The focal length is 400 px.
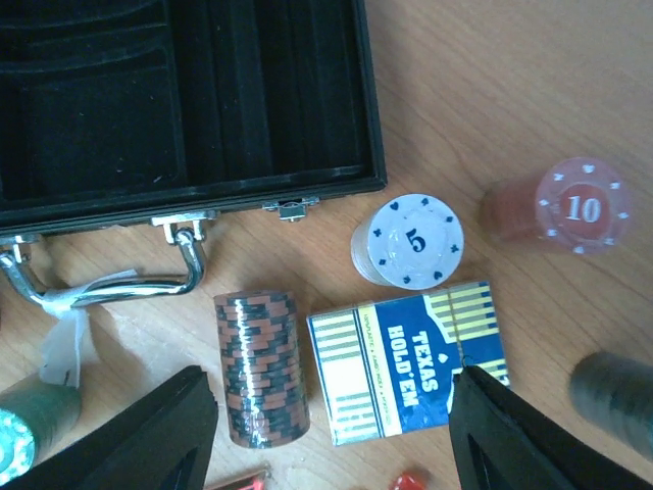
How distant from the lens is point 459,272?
21.4 centimetres

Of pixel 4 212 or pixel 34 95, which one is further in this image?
pixel 34 95

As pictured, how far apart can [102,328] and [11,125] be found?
0.120 m

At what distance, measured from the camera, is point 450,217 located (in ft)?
0.529

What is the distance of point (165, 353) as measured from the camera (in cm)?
22.3

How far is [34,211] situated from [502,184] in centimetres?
23.2

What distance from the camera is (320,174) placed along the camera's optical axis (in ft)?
0.603

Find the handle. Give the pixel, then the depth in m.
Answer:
(112, 280), 0.218 m

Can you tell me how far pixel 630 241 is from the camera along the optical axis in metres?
0.209

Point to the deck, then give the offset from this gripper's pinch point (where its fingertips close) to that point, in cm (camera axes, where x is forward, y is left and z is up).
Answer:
[402, 357], offset (9.9, -3.6, -2.1)

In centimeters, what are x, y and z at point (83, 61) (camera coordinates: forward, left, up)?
(21.1, 13.1, 9.8)

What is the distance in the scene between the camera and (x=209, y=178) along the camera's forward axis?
0.207 meters

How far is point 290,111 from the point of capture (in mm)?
207

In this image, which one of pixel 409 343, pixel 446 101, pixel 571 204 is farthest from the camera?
pixel 446 101

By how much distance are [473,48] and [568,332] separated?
0.526 feet

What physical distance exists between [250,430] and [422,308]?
0.322 feet

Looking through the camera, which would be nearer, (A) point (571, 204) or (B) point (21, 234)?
(A) point (571, 204)

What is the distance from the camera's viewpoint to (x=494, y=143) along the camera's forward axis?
21.3 centimetres

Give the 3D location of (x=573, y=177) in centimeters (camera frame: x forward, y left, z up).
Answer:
(15.5, -9.7, 2.6)
